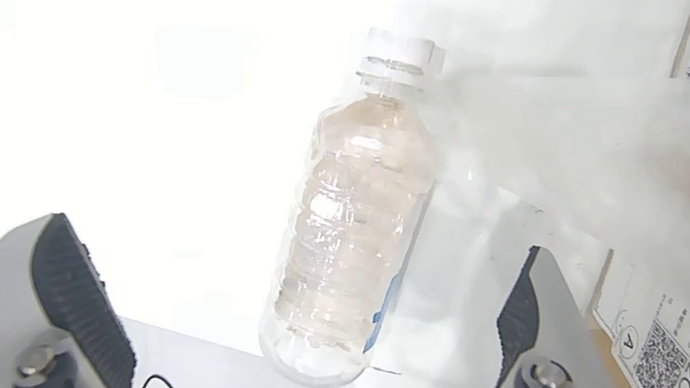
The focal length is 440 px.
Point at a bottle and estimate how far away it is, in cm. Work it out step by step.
Location: (372, 158)
Opposite edges: (310, 384), (407, 37)
Size in pixels = √((407 - 310)² + (384 - 37)²) = 360 px
True size ≈ 17.4 cm
Distance = focal length · true size / size in pixels = 440 · 17.4 / 360 = 21.3 cm
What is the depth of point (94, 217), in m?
0.314
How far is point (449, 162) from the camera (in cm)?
23.8
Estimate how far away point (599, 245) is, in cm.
23.2
